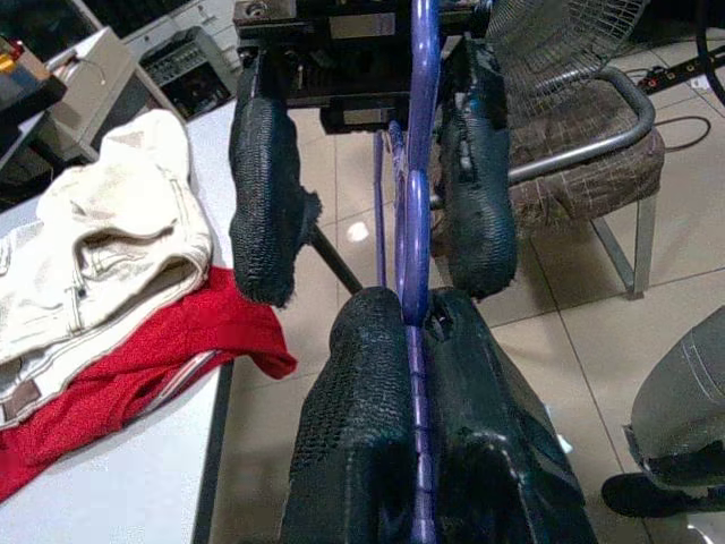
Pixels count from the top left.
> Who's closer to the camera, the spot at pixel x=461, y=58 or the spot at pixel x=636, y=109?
The spot at pixel x=461, y=58.
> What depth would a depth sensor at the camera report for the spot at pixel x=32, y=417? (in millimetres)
400 millimeters.
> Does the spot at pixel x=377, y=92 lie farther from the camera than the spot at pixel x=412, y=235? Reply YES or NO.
YES.
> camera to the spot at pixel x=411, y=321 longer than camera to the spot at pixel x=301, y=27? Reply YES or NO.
NO.
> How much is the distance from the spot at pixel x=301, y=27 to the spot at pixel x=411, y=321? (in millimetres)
99 millimeters.
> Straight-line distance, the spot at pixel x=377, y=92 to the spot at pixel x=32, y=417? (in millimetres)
429 millimeters.
